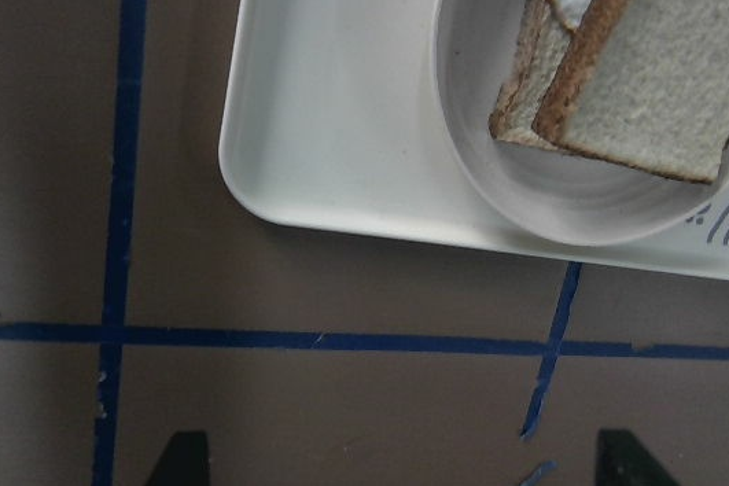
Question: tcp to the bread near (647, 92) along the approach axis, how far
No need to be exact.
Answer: 12 centimetres

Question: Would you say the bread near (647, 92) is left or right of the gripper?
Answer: right

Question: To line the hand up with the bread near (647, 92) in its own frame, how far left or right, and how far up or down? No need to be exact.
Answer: right: 12 centimetres, up: 10 centimetres

